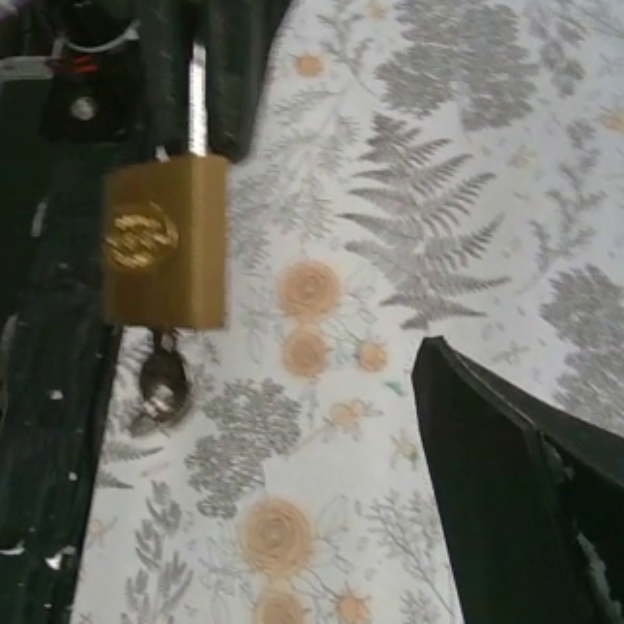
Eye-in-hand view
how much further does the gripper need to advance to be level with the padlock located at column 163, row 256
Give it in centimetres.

0.9

